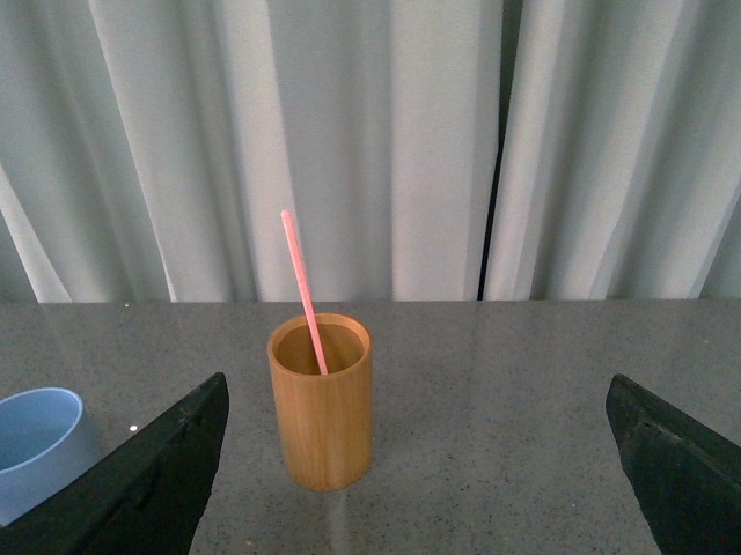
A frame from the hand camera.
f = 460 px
With respect to the fingers, the blue cup at x=48, y=453 is located on the left.
The approach depth from the fingertips to the blue cup at x=48, y=453 is about 12.0 centimetres.
